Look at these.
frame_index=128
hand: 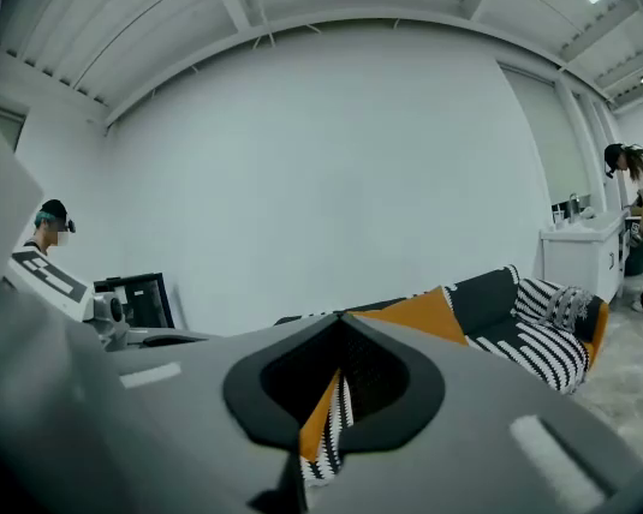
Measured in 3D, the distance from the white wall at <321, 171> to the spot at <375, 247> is 52.6cm.
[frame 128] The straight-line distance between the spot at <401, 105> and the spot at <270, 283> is 135.6cm.
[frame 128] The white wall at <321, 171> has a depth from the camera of 94.6cm.
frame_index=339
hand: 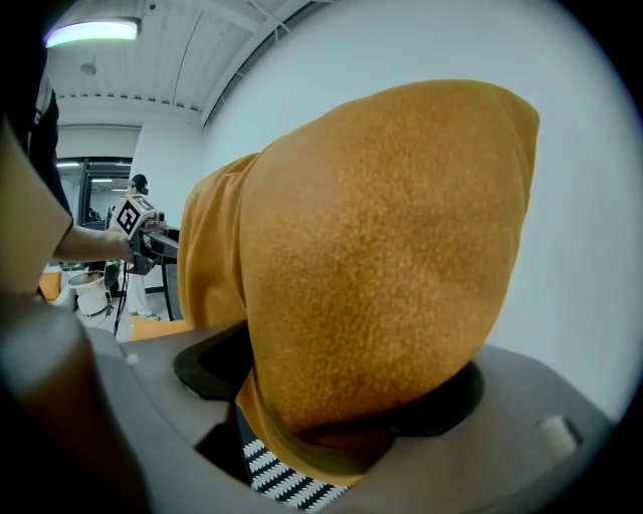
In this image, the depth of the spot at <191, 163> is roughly 146.6cm.
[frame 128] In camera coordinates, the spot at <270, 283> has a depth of 107.0cm.
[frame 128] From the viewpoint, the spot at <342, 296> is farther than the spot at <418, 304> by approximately 19.4cm.
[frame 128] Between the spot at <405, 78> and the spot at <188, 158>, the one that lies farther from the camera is the spot at <188, 158>.
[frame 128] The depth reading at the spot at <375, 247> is 95.9cm.
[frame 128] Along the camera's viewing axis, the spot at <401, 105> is 82.2cm out.
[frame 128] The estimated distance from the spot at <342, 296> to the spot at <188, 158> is 142.3cm.
